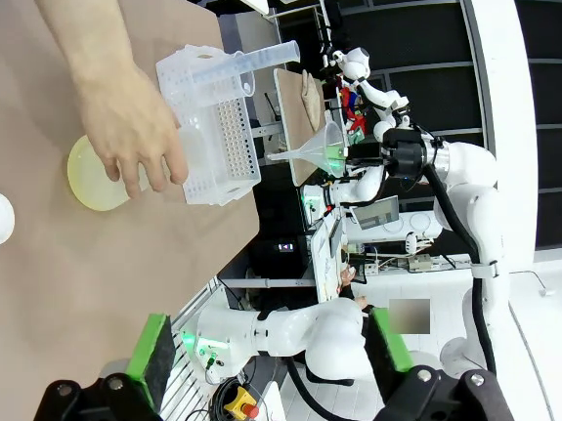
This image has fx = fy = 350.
Please report the distance between the lens and the spot at pixel x=0, y=31. (Unit: cm) No need to be exact.
Answer:
27
Estimate the camera's range to the spot at pixel x=281, y=389. (Unit: cm) No need to be exact.
Answer:
303
Ranking the spot at pixel x=511, y=115 and the spot at pixel x=117, y=252 by distance from the camera, which comes out farther?
Answer:
spot at pixel x=511, y=115
Which would the camera see as farther away: the spot at pixel x=451, y=299 or the spot at pixel x=227, y=157?
Answer:
spot at pixel x=451, y=299
Give an estimate of the distance between the spot at pixel x=511, y=115 and the spot at pixel x=117, y=252. (Unit: cm) No need to be exact.
Answer:
478
Estimate the true distance between the spot at pixel x=451, y=299 and the spot at pixel x=0, y=31. (Unit: cm) No need to be exact.
Answer:
452
What's the camera depth reading for the spot at pixel x=320, y=112? (Unit: cm) No need to be exact.
Answer:
235
